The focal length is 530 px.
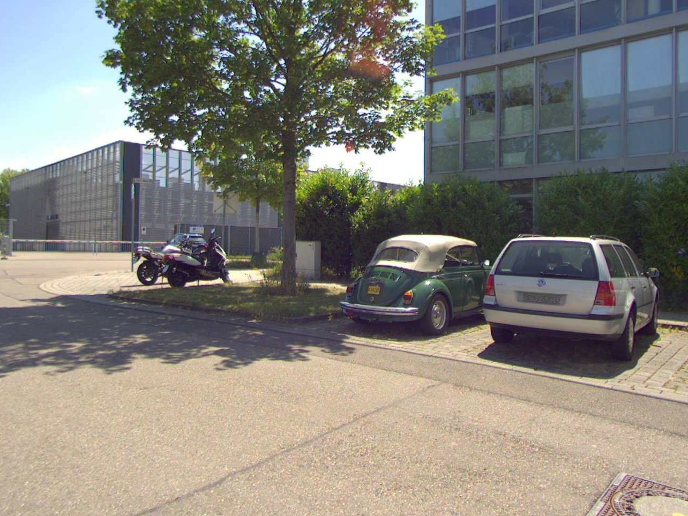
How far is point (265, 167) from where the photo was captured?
21.3 metres

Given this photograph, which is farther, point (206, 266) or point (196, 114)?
point (206, 266)

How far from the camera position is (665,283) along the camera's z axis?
438 inches

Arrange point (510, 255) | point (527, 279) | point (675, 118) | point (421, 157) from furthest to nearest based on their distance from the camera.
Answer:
point (421, 157) → point (675, 118) → point (510, 255) → point (527, 279)

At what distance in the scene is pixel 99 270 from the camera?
16276mm

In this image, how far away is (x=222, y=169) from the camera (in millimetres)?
21290

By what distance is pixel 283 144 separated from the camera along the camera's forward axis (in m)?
11.5

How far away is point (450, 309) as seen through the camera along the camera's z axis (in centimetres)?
841

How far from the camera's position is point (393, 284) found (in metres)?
7.89

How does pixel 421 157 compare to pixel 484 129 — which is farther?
pixel 421 157

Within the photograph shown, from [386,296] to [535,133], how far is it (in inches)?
435

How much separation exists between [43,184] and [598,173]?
193 ft

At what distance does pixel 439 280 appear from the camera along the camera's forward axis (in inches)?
318

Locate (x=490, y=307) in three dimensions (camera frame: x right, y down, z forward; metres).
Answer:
(1.84, 0.60, 6.78)

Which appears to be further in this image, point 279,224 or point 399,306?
point 279,224

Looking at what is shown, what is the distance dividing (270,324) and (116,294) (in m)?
4.24

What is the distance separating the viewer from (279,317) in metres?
8.50

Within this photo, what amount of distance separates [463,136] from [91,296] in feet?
41.3

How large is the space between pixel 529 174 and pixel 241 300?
11.0 meters

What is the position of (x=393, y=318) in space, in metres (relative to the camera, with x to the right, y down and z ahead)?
(0.79, 0.94, 8.70)

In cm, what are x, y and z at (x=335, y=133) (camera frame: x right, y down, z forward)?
(-18, -257, 1127)

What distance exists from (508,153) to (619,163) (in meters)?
4.70

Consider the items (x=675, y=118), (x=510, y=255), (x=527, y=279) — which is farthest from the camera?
(x=675, y=118)
